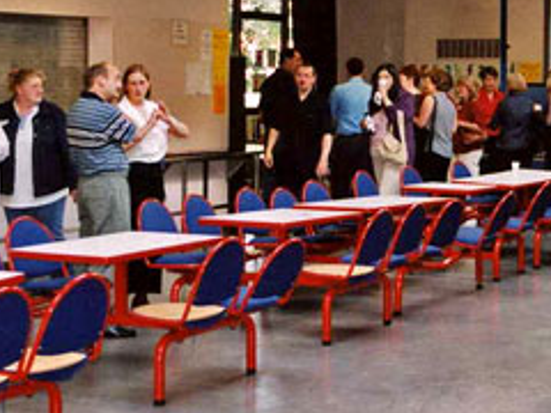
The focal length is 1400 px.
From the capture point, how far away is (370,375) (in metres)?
7.57

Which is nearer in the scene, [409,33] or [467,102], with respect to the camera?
[467,102]

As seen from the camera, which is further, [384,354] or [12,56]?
[12,56]

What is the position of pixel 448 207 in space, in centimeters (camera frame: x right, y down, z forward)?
(120, 1, 963)

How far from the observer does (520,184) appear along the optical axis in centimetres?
1150

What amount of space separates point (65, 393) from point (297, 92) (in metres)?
4.76

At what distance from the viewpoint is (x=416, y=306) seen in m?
9.80

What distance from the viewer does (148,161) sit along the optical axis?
9484 millimetres

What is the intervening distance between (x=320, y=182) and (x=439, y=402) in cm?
430

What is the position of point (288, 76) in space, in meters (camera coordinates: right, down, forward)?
(0.10, -1.06, 11.50)

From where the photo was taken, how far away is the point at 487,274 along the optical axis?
453 inches

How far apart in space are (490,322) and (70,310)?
4028mm

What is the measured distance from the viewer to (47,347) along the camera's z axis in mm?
5828

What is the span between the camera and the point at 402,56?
1922 centimetres

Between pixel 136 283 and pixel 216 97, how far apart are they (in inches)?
219

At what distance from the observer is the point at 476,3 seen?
61.0 feet

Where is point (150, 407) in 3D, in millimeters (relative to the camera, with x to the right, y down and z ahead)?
(-592, 965, 6923)

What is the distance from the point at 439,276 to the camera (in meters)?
11.3

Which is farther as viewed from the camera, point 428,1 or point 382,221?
point 428,1

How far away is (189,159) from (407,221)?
459 centimetres

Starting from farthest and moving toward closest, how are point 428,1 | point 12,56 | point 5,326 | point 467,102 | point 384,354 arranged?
point 428,1 → point 467,102 → point 12,56 → point 384,354 → point 5,326

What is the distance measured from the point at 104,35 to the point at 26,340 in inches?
287

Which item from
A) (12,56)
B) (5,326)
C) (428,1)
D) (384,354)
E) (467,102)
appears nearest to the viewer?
(5,326)
